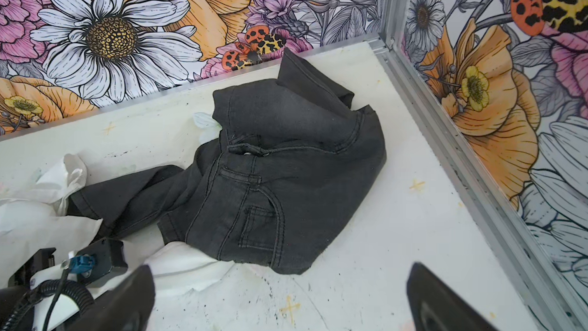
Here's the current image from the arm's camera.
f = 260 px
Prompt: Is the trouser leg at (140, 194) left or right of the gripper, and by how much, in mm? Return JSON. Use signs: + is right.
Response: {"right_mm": -217}

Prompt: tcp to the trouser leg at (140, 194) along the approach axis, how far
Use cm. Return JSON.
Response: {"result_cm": 26.8}

